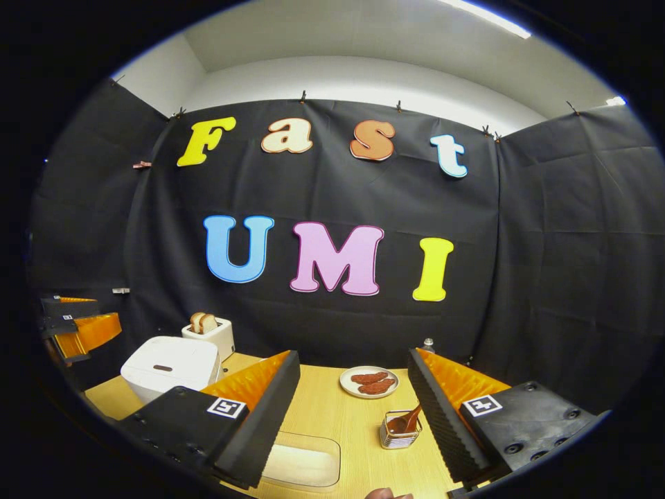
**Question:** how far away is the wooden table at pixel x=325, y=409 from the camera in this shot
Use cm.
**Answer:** 48.4cm

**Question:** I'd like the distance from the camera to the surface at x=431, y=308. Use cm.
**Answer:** 88.3cm

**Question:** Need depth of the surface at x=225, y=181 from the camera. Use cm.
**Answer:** 86.7cm

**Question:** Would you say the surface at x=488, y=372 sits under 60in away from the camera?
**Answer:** yes

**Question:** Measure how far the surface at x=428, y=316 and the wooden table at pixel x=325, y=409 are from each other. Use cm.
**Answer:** 63.1cm

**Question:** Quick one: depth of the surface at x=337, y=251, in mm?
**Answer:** 904mm

